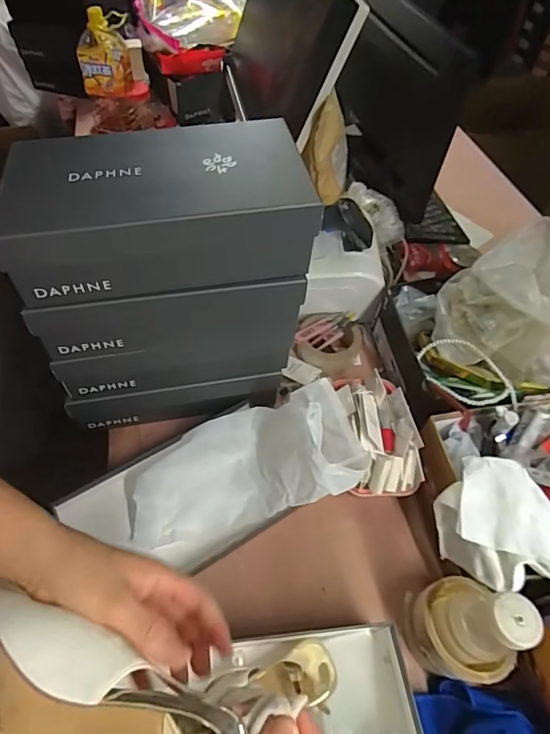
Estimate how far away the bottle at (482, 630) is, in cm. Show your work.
Opposite edges: (404, 630), (543, 630)
Actual span ≈ 13.8 cm
Span in the image = 543 − 404 = 139 px
Focal length ≈ 450 px
Depth = focal length × actual span ÷ span in the image = 450 × 13.8 ÷ 139 = 44.7 cm
